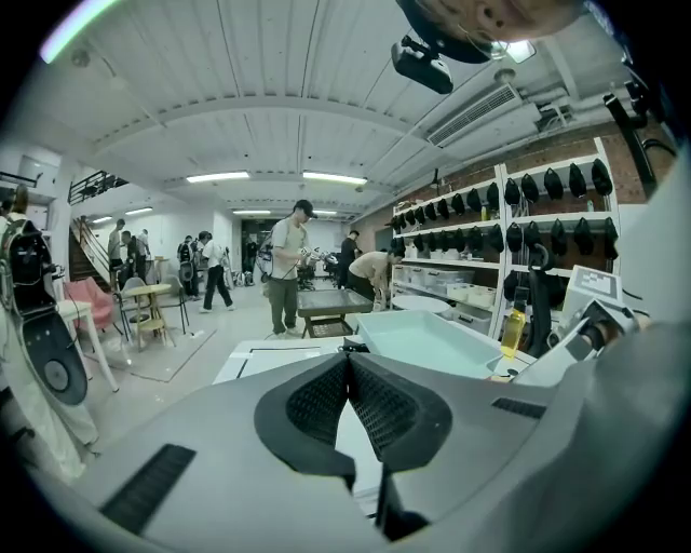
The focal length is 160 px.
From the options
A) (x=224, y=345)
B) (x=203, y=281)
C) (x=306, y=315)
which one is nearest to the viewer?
(x=306, y=315)

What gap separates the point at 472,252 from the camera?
1683mm

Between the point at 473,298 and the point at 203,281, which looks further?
the point at 203,281

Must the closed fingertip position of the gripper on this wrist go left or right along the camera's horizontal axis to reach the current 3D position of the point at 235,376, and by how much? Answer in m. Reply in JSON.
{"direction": "left", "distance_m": 0.258}

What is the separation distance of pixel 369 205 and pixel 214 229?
5.351 m

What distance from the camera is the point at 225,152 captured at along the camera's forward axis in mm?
2315

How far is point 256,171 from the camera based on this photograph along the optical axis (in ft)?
10.771

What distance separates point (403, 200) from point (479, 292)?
334.6 centimetres

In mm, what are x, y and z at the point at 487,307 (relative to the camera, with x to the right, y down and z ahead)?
(1512, 355, 1385)

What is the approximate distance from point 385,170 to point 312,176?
1747mm

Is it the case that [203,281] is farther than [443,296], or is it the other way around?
[203,281]

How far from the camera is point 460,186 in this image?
229.0 centimetres

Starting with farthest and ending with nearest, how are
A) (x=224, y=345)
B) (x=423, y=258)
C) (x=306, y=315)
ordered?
(x=423, y=258) > (x=224, y=345) > (x=306, y=315)

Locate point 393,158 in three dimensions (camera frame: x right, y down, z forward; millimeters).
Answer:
(1013, -2388, 2884)

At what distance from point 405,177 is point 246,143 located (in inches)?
142.80

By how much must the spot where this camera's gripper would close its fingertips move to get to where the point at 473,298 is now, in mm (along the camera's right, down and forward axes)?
(1419, 223, 1414)

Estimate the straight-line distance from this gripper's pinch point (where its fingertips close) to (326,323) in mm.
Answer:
1822

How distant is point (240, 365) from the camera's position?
34.3 centimetres

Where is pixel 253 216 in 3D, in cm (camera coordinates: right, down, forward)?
(-348.9, -219.4, 559.4)

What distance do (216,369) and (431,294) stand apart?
2.878 meters

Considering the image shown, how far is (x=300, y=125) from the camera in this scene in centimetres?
197.1

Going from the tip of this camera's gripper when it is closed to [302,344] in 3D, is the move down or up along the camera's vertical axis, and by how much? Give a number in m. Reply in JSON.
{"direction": "down", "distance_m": 0.178}

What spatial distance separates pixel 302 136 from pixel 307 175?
30.63 inches

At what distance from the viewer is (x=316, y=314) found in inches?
52.02

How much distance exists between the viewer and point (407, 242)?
2995 mm

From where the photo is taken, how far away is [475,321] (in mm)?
1477

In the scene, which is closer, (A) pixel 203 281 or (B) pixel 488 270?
(B) pixel 488 270
